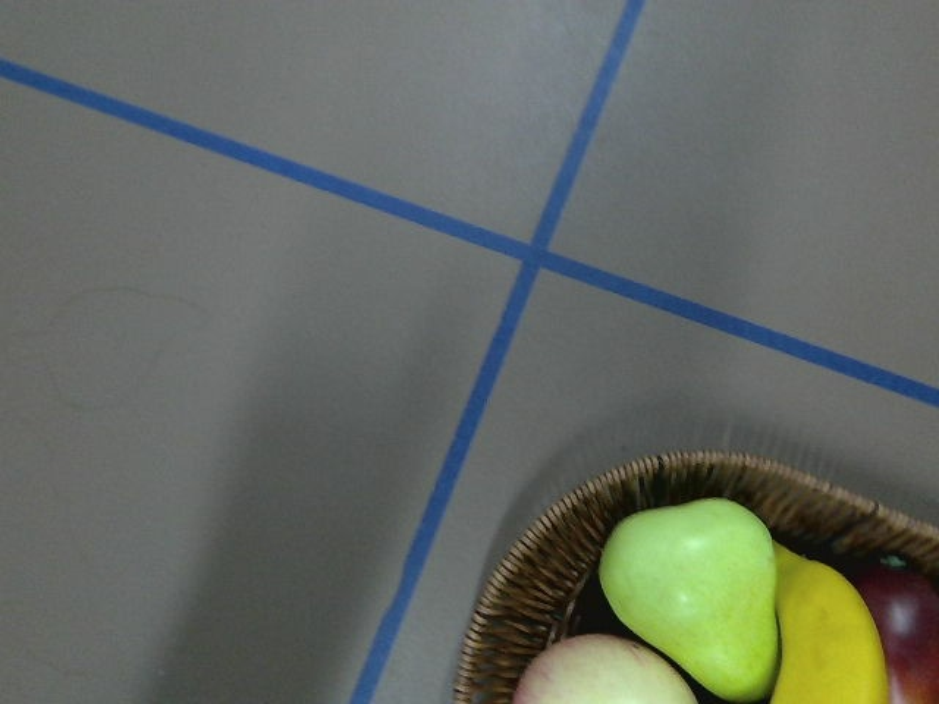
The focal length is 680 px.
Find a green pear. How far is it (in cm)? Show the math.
Location: (685, 568)
Edges: (684, 504), (691, 675)
Apparent size = √((691 − 684)² + (675 − 504)²) = 171 px
Physical size ≈ 6.4 cm
Depth = focal length × physical size ÷ apparent size = 680 × 6.4 ÷ 171 = 25.5 cm
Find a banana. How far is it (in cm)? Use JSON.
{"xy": [832, 663], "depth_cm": 23.7}
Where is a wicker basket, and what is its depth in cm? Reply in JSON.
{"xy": [539, 600], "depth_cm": 28.2}
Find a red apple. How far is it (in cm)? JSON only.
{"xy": [901, 600], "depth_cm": 25.3}
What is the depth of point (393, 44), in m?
0.342
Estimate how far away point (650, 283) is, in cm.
33.4
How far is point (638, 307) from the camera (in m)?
0.333
